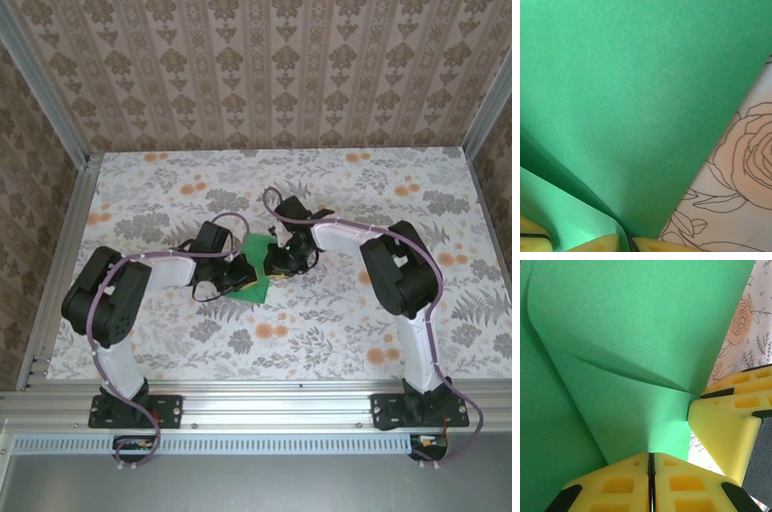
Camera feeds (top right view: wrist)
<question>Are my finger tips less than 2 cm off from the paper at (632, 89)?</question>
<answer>No</answer>
